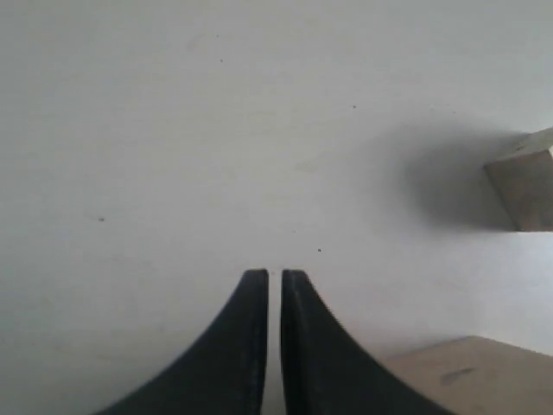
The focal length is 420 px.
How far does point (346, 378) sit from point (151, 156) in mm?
127

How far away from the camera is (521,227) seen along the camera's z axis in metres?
0.21

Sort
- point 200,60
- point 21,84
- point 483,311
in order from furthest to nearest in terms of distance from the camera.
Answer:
point 483,311, point 200,60, point 21,84

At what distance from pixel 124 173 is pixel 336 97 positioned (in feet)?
0.33

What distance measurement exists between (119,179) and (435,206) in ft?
0.47

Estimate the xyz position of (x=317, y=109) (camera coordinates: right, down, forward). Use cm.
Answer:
(1.9, -3.6, 19.5)

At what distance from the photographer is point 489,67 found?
22.7 cm

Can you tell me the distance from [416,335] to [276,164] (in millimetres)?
99

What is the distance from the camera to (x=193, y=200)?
0.17 meters

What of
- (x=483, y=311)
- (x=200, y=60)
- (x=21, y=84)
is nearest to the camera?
(x=21, y=84)

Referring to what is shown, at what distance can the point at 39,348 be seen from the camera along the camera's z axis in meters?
0.15

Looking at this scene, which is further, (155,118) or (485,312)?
(485,312)

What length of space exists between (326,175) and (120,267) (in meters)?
0.09

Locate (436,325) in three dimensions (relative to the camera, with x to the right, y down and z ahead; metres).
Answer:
(0.074, 0.063, 0.196)

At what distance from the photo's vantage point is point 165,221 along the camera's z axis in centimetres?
16.9

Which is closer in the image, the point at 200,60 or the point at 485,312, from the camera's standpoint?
the point at 200,60

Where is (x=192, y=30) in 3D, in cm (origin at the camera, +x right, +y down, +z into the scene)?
(-3.6, -6.8, 18.4)

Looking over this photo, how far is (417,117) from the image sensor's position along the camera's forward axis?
210 millimetres

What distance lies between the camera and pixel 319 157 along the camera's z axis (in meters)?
0.19

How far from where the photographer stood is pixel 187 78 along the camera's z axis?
180mm

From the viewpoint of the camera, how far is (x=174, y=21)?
0.18 meters

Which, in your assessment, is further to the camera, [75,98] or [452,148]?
[452,148]

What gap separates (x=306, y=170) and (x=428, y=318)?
0.287 ft
